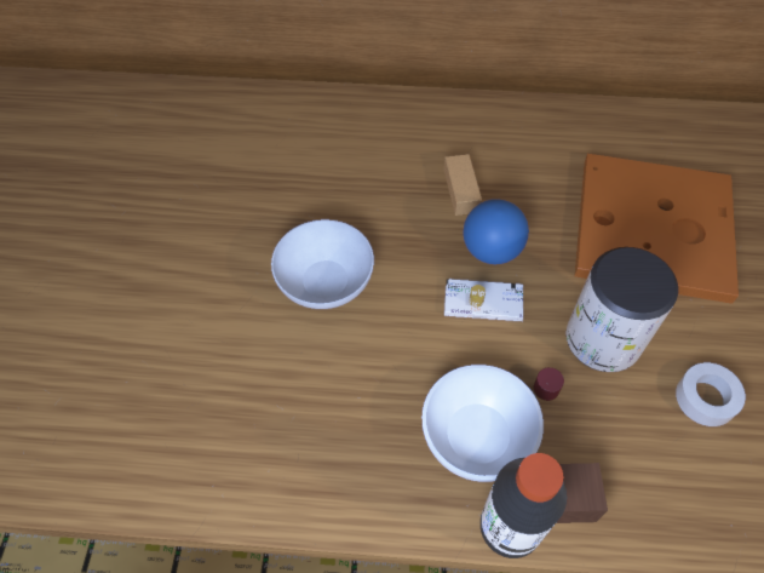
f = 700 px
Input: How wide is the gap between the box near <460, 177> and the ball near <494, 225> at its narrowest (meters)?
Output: approximately 0.019 metres
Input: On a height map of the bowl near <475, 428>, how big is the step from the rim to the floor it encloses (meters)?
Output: approximately 0.033 metres
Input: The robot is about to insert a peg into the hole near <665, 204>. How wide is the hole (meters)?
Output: approximately 0.017 metres
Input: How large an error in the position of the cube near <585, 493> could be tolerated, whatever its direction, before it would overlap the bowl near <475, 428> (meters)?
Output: approximately 0.016 metres
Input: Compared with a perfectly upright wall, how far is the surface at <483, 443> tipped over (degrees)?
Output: approximately 90°
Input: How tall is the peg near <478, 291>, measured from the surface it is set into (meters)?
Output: approximately 0.019 metres
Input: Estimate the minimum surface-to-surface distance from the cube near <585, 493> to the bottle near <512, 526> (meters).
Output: approximately 0.007 metres
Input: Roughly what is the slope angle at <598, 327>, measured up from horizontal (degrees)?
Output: approximately 90°
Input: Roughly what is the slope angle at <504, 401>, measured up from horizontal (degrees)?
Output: approximately 43°
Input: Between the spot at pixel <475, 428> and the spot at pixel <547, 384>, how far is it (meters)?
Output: approximately 0.078 metres
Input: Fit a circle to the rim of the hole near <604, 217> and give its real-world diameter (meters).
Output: approximately 0.022 metres
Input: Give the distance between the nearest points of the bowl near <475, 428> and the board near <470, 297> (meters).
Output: approximately 0.074 metres
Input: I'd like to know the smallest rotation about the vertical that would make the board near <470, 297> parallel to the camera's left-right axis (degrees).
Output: approximately 5°
